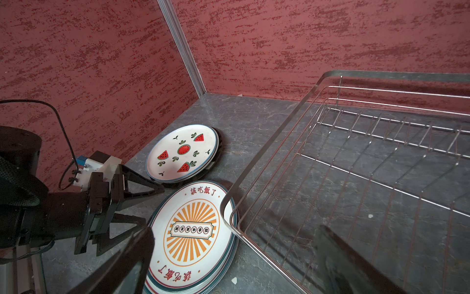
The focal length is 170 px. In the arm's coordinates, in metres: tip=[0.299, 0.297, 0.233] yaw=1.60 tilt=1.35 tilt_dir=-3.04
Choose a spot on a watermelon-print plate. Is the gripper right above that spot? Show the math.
Watermelon-print plate: at (182, 152)
Spot straight below the gripper: below the image
Offset right in the image ≈ -0.200 m
Offset up in the image ≈ 0.310 m
Image right, in the arm's axes = (cos(yaw), sin(yaw)) = (cos(1.60), sin(1.60)) = (-0.029, 1.000)
Image up, in the arm's axes = (-sin(yaw), cos(yaw)) = (-1.000, -0.029)
Move = offset right × image right + offset up × image up = -0.200 × (-0.029, 1.000) + 0.310 × (-1.000, -0.029) = (-0.304, -0.209) m
New position = tip + move = (0.299, 0.297) + (-0.304, -0.209) = (-0.005, 0.088) m
Distance to move = √((-0.304)² + (-0.209)²) = 0.369 m
Lined up (within 0.02 m)? 0.369 ≥ 0.02, so no
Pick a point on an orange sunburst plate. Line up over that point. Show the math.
Orange sunburst plate: at (190, 229)
Spot straight below the gripper: below the image
Offset right in the image ≈ -0.143 m
Offset up in the image ≈ 0.107 m
Image right, in the arm's axes = (cos(yaw), sin(yaw)) = (cos(1.60), sin(1.60)) = (-0.029, 1.000)
Image up, in the arm's axes = (-sin(yaw), cos(yaw)) = (-1.000, -0.029)
Move = offset right × image right + offset up × image up = -0.143 × (-0.029, 1.000) + 0.107 × (-1.000, -0.029) = (-0.103, -0.146) m
New position = tip + move = (0.299, 0.297) + (-0.103, -0.146) = (0.196, 0.151) m
Distance to move = √((-0.103)² + (-0.146)²) = 0.179 m
Already lined up (within 0.02 m)? 0.179 ≥ 0.02, so no
